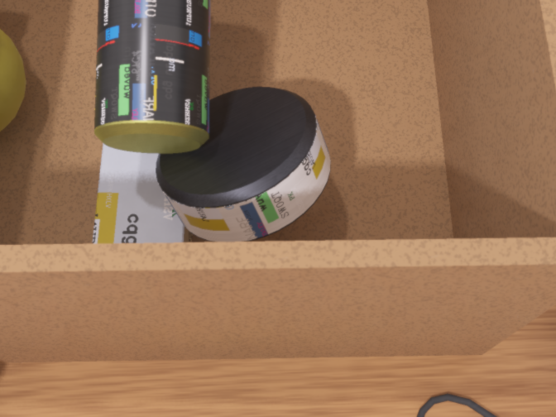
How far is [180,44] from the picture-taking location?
1.057 ft

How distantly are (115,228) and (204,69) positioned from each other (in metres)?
0.10

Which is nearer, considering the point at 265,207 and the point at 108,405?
the point at 265,207

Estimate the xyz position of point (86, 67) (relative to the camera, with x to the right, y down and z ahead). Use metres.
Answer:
(-0.123, -0.091, 0.465)

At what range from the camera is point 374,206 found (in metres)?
0.43

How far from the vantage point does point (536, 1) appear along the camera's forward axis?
0.28 m

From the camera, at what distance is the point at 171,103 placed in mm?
317

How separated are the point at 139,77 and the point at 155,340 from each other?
12.5 centimetres

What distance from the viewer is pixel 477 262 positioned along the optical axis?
0.24 meters

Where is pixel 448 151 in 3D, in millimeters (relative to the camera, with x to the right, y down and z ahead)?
(103, -34, 432)

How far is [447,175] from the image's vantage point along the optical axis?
43.5cm

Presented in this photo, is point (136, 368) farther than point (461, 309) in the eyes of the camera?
Yes

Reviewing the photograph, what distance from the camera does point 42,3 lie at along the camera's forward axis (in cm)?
48.3

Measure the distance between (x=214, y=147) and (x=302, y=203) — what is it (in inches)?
2.04

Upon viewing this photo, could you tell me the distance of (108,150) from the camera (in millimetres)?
402

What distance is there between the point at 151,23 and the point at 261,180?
0.09m
